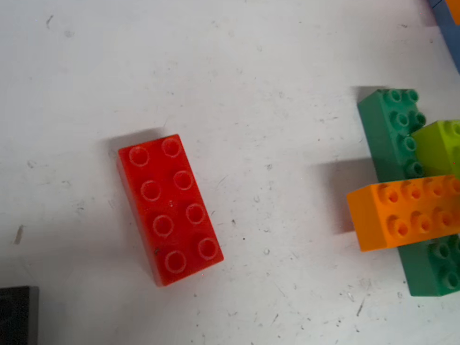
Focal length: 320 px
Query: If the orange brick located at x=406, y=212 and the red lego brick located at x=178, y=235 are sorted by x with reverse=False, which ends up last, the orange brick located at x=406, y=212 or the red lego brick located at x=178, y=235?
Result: the orange brick
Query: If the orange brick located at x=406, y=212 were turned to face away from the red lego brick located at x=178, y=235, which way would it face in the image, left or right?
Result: right
